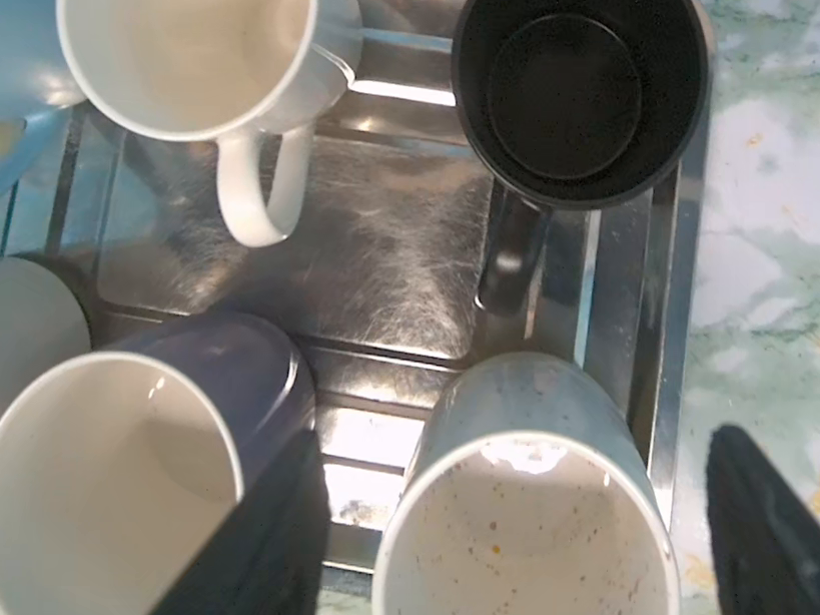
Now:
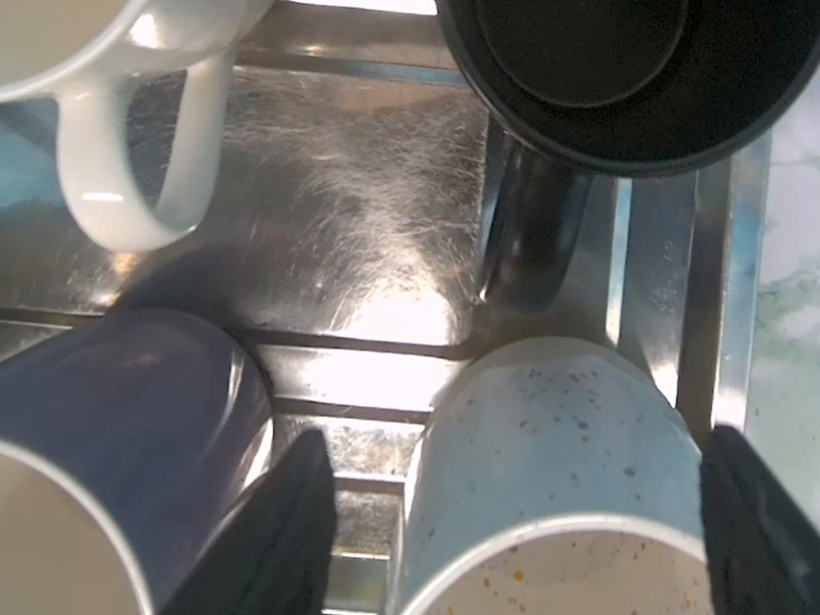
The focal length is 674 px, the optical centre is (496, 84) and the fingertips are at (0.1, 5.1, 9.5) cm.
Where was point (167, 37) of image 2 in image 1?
[286, 109]
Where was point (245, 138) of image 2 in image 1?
[314, 188]
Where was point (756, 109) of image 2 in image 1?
[648, 175]
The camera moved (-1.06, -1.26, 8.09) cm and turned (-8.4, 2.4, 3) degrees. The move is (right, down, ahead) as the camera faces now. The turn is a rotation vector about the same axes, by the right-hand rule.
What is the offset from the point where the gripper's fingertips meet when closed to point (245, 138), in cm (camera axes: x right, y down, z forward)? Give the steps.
In image 1: (314, 188)
Lens distortion: small
With the camera's turn undone = (314, 188) rotated by (8.4, -2.4, -3) degrees = (289, 99)
Shift in x = 289 - 245 = 44 px
Pixels from centre = 289 - 496 = -207 px
Depth = (focal length * move right - pixels from centre * move ahead) / shift = (674 * (-1.06) - (-207) * 8.09) / 44 = (-714.44 - (-1674.63)) / 44 = 960.19 / 44 = 21.8 cm
Right of the camera = (x - centre x) * depth / focal length = (245 - 496) * 21.8 / 674 = -8.1 cm
Down from the camera = (y - centre y) * depth / focal length = (138 - 84) * 21.8 / 674 = 1.7 cm
From the fingertips = (right, down, depth) - fingertips = (-8.1, 1.7, 21.8) - (0.1, 5.1, 9.5) = (-8.2, -3.4, 12.3) cm
Would the fingertips close on that exact spot? no
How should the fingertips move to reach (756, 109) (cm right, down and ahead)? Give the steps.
In image 1: (648, 175)
Lens distortion: small
With the camera's turn undone = (648, 175) rotated by (8.4, -2.4, -3) degrees = (619, 68)
Shift in x = 619 - 756 = -137 px
Pixels from centre = 619 - 496 = 123 px
Depth = (focal length * move right - pixels from centre * move ahead) / shift = (674 * (-1.06) - 123 * 8.09) / (-137) = (-714.44 - 995.07) / (-137) = -1709.51 / (-137) = 12.5 cm
Right of the camera = (x - centre x) * depth / focal length = (756 - 496) * 12.5 / 674 = 4.8 cm
Down from the camera = (y - centre y) * depth / focal length = (109 - 84) * 12.5 / 674 = 0.5 cm
From the fingertips = (right, down, depth) - fingertips = (4.8, 0.5, 12.5) - (0.1, 5.1, 9.5) = (4.7, -4.6, 3.0) cm
Would the fingertips close on that exact spot? no
